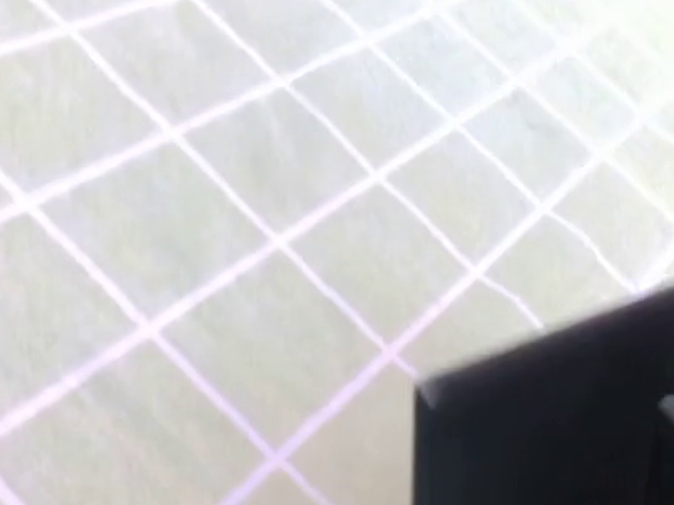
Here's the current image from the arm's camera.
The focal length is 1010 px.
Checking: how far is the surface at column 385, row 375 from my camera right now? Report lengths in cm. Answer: 23.9 cm
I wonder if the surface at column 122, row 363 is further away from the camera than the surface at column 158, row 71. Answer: no
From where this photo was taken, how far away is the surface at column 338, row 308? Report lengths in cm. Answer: 24.6 cm
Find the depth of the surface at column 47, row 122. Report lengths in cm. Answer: 24.1 cm
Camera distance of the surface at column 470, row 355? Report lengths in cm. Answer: 25.7 cm
